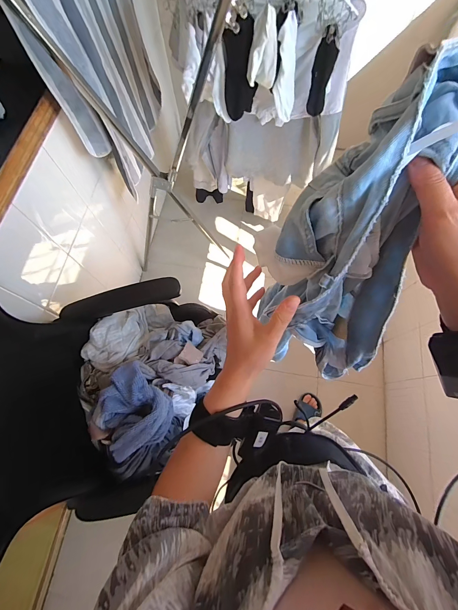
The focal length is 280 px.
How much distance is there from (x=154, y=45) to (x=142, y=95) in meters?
0.413

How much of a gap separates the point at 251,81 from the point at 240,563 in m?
0.918

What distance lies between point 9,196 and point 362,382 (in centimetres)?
145.5

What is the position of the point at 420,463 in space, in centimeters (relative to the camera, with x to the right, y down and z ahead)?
(67.0, 55.3, 96.8)

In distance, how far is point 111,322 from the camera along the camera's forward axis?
89.1 cm

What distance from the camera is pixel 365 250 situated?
272 millimetres

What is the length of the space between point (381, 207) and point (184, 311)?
839mm

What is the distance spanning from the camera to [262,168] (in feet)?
3.808

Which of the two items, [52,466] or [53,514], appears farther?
[53,514]

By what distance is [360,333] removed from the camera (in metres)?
0.368

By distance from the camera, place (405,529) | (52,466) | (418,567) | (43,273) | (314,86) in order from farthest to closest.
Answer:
1. (43,273)
2. (314,86)
3. (52,466)
4. (405,529)
5. (418,567)

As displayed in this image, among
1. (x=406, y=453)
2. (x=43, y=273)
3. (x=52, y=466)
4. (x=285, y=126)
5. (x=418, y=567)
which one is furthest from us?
(x=43, y=273)

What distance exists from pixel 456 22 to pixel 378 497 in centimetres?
174.8

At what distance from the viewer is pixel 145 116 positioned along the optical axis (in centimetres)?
115.8

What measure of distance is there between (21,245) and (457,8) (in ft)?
6.715

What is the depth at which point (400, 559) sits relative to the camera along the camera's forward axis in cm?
22.1

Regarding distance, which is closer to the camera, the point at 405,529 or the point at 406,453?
the point at 405,529

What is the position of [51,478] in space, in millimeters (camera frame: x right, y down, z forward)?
(-390, 382, 611)

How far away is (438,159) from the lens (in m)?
0.205

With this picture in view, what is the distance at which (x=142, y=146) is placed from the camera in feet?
3.606

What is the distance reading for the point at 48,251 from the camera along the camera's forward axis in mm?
1375

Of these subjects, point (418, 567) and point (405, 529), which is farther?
point (405, 529)

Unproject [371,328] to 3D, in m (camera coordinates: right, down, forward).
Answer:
(0.181, 0.030, 0.353)
